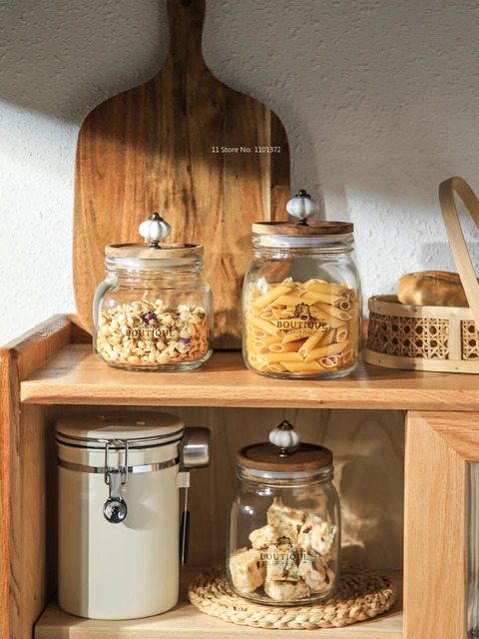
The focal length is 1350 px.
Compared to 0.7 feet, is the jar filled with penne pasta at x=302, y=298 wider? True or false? False.
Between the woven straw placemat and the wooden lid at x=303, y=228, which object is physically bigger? The woven straw placemat.
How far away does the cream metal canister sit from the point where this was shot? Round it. About 4 feet.
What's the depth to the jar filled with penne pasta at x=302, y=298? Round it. About 4 feet.
